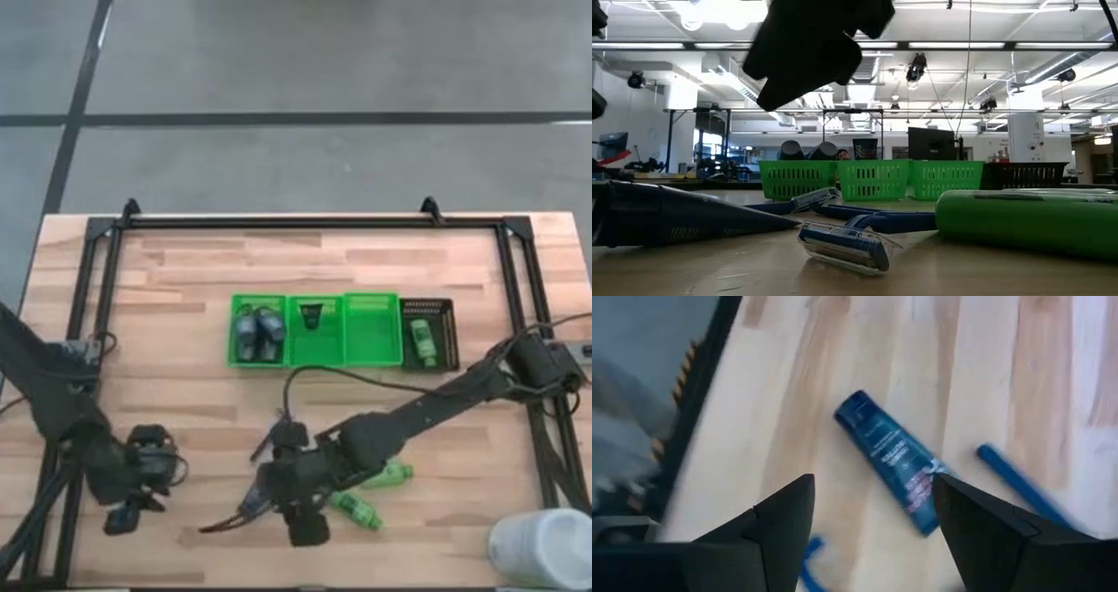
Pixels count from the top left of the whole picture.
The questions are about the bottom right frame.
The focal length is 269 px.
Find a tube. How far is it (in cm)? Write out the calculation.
Position in the image: (893, 460)
Opposite edges: (878, 474), (920, 442)
Apparent size = √((920 − 878)² + (474 − 442)²) = 53 px
Actual size ≈ 3.6 cm
Depth = focal length × actual size / apparent size = 269 × 3.6 / 53 = 18.3 cm
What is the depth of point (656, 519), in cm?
18.2
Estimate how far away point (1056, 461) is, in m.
0.184
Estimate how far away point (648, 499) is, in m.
0.184
